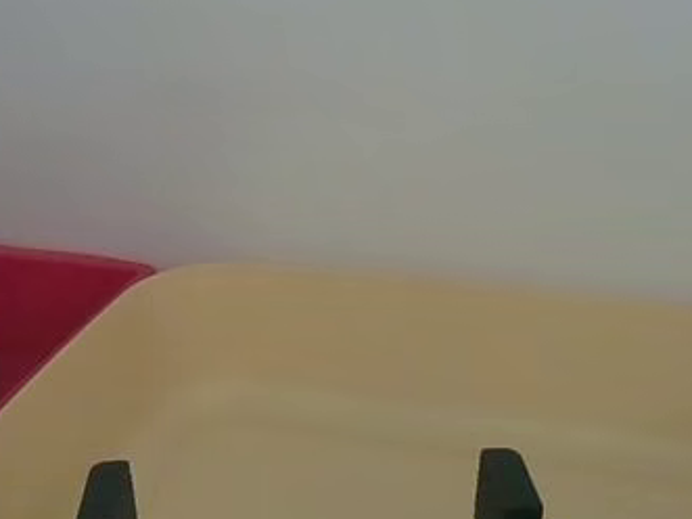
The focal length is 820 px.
What's the distance from my viewpoint to the surface at 502,329 in m?
Answer:
0.416
Work out how far the surface at 498,38 is from the camera's viewpoint. Answer in m.
Answer:
0.378
How far does the camera sit from the surface at 440,15 in m?
Answer:
0.379
The surface at 262,323 — depth in m?
Answer:
0.422
Tell me how far into the scene the surface at 95,147 sits, measured from the camera. Answer in m.
Answer:
0.446
